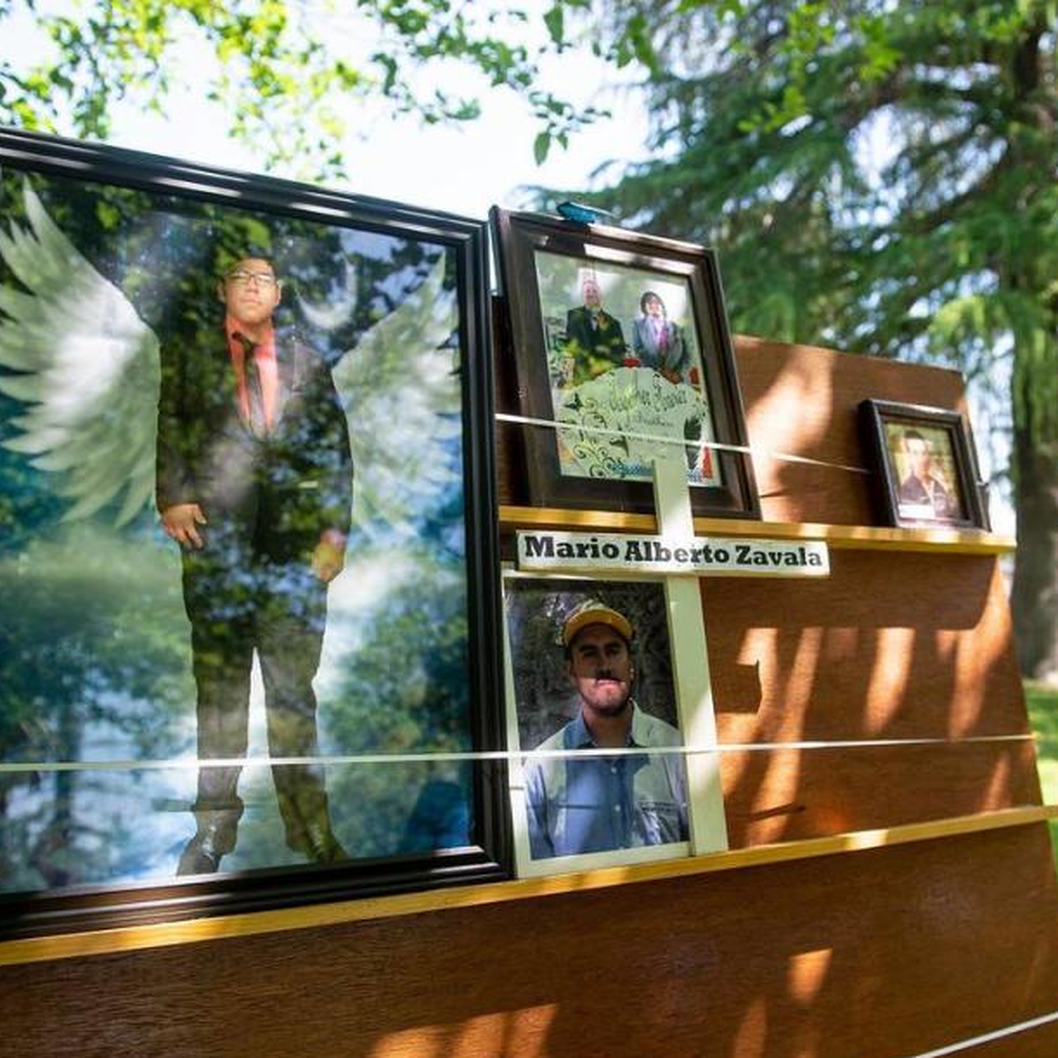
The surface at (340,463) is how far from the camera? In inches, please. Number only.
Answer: 53.2
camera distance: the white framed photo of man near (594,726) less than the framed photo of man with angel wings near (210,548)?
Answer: nope
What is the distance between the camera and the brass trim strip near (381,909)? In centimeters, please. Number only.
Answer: 126.4
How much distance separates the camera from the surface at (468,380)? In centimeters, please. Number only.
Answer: 143.0
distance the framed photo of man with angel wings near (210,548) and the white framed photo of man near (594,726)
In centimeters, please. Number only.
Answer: 46.7
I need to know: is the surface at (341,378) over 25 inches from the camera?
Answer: yep
